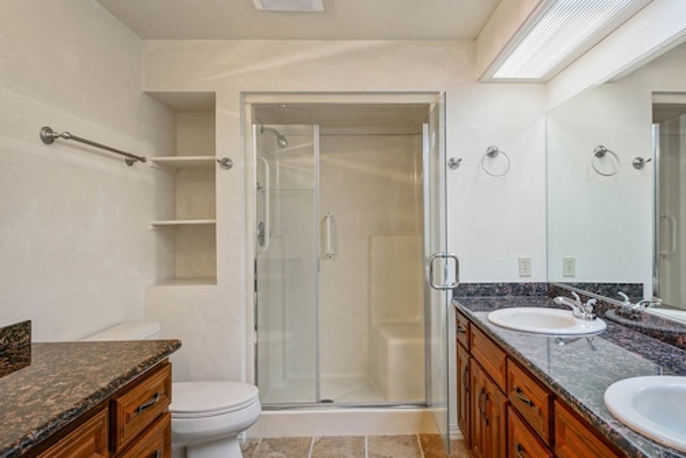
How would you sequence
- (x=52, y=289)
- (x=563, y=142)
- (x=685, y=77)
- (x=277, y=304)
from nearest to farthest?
(x=685, y=77) → (x=52, y=289) → (x=563, y=142) → (x=277, y=304)

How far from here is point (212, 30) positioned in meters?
2.33

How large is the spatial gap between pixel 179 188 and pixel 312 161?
3.15ft

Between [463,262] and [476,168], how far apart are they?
0.59 metres

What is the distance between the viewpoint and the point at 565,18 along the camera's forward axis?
1.62 metres

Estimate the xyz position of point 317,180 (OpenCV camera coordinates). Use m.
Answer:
(-0.17, -0.35, 2.80)

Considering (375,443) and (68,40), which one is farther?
(375,443)

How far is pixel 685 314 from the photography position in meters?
1.34

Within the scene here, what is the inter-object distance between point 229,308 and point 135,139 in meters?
1.13

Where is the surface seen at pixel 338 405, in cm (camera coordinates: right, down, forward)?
(-2, 117, 260)

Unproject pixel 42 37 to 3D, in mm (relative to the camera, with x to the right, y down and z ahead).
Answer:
(-1241, -799, 1733)

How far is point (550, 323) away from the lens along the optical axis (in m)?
1.85

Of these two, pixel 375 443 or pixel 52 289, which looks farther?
pixel 375 443

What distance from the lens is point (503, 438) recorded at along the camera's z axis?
1.52 m

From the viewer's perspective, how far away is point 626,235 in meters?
1.72

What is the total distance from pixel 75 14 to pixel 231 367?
1990 mm

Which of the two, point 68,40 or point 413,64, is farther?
point 413,64

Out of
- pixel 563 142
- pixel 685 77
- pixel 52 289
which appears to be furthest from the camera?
pixel 563 142

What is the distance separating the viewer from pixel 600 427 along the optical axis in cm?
83

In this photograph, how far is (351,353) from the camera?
3294mm

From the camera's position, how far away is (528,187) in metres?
2.35

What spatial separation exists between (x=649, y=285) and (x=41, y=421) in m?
2.06

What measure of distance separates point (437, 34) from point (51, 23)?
190cm
